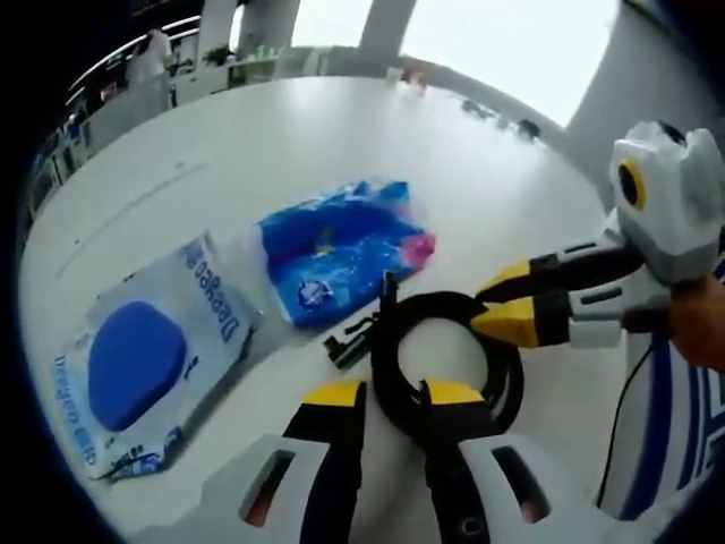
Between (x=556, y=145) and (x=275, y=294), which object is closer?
(x=275, y=294)

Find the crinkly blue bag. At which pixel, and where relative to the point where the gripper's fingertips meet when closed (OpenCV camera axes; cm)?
[338,249], offset (-3.0, -7.1, 4.2)

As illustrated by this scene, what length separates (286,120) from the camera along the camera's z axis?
1.060 ft

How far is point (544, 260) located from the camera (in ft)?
0.473

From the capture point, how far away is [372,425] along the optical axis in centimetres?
11.7

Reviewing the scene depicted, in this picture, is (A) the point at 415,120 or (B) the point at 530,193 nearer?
(B) the point at 530,193

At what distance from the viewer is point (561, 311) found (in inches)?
4.09

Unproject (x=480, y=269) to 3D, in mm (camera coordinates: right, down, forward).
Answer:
(88, -10, 210)

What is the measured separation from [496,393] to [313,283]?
13.8 cm

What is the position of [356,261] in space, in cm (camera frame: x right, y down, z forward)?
(-2.0, -1.3, 16.6)

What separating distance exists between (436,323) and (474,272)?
6.9 cm

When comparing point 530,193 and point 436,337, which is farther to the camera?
point 530,193

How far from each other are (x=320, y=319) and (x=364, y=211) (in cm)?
8.8

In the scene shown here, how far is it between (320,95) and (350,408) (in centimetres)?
65.7

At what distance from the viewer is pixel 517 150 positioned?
22.72 inches

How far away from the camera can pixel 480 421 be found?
0.220 ft

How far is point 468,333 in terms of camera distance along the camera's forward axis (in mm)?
166

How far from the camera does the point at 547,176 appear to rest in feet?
1.699
